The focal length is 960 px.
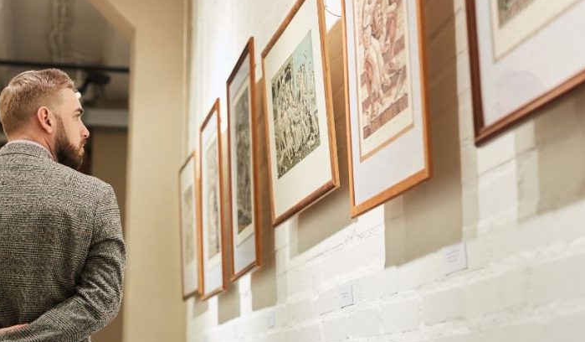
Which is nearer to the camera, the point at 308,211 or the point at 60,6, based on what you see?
the point at 308,211

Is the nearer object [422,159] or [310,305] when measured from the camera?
[422,159]

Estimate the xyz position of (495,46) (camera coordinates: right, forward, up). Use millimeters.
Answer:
(366, 1721, 224)

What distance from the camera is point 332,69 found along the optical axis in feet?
9.34

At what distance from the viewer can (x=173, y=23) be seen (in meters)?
5.96

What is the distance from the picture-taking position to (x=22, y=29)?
8.36 metres

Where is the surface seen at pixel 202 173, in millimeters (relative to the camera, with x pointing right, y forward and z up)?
(-439, 4713, -14)

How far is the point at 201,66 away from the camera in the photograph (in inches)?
209

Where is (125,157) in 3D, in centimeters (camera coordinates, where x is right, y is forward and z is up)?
(-170, 982, 14)

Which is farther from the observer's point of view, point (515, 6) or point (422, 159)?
point (422, 159)

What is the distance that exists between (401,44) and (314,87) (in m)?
0.71

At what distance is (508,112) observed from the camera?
65.3 inches

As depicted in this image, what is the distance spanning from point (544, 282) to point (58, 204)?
3.82 ft

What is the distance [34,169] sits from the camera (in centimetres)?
232

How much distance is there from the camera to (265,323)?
11.5 feet

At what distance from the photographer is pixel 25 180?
2284 millimetres

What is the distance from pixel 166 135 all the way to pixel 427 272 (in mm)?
3890

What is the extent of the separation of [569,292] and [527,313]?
0.14 metres

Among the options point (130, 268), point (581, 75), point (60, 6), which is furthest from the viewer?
point (60, 6)

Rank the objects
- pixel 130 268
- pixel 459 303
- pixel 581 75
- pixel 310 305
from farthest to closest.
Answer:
pixel 130 268 > pixel 310 305 > pixel 459 303 > pixel 581 75

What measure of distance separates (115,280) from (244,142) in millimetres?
1517

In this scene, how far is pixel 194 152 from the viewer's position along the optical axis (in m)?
5.02

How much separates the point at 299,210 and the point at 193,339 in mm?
2457
